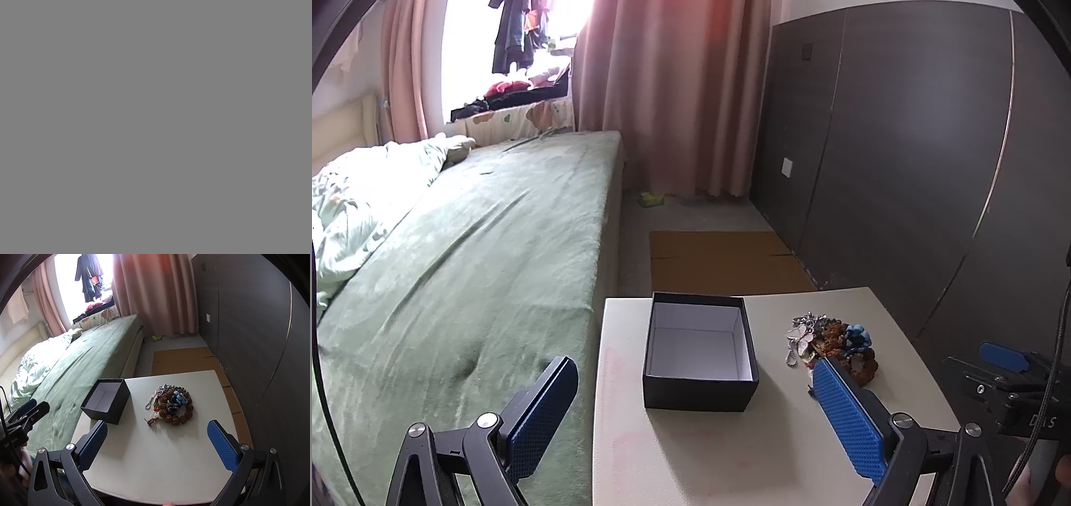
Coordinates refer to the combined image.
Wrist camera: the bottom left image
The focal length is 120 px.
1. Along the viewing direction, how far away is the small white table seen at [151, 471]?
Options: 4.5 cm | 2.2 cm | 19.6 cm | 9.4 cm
19.6 cm
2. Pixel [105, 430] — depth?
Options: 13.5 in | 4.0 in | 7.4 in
4.0 in
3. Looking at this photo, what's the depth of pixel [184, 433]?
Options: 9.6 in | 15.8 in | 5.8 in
9.6 in
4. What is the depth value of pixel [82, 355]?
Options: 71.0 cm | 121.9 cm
71.0 cm
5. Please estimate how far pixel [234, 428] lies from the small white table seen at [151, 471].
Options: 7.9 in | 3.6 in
7.9 in
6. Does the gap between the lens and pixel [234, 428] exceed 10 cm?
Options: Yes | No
Yes
